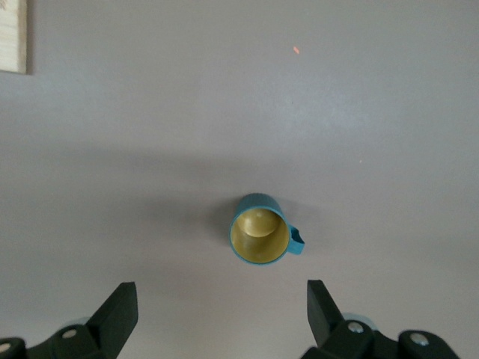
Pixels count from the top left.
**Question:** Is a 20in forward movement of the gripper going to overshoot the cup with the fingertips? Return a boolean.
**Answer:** True

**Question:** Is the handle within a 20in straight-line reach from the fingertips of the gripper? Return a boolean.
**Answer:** True

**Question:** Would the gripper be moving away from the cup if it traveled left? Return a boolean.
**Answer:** True

